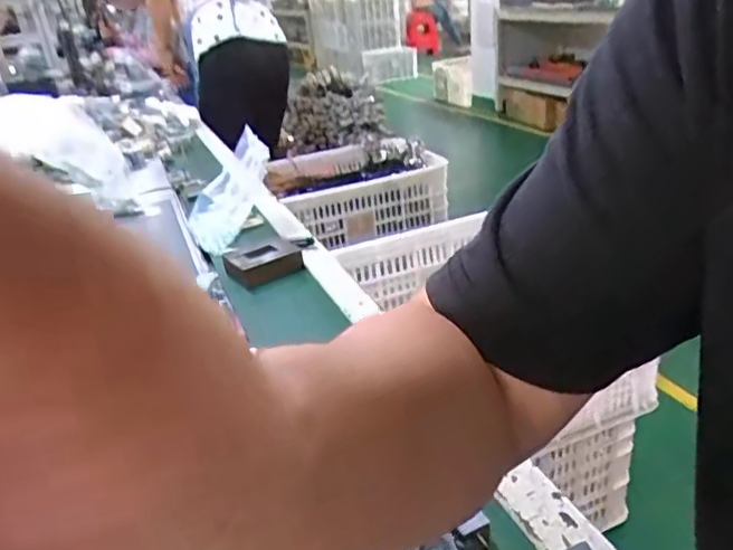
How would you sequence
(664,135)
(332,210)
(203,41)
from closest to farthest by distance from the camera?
1. (664,135)
2. (332,210)
3. (203,41)

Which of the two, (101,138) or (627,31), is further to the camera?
(101,138)

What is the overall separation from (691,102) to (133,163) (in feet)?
3.85

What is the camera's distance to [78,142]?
1.02 m

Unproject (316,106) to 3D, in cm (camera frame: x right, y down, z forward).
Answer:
(-21.8, -73.7, 273.3)

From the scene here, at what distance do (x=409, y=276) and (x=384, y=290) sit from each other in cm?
5.6

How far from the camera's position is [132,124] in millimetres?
1268

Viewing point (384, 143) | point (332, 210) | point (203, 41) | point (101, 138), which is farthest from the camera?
point (203, 41)

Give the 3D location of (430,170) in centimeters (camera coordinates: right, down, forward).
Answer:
(15.9, -25.9, 154.7)

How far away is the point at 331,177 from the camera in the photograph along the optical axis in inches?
71.47

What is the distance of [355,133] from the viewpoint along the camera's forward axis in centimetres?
268.4

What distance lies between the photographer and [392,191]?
4.945 feet

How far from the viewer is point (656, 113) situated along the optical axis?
0.24 m

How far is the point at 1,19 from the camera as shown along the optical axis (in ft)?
6.67

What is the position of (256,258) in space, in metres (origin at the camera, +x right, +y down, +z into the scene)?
(-0.131, -0.019, 0.742)

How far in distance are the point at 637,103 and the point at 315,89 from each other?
8.935ft

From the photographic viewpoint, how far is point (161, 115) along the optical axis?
5.096 feet

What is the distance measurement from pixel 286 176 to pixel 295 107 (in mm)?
1294

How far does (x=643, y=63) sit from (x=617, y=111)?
19mm

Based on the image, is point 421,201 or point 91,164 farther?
point 421,201

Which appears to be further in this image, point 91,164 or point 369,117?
point 369,117

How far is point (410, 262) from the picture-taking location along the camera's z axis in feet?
3.86
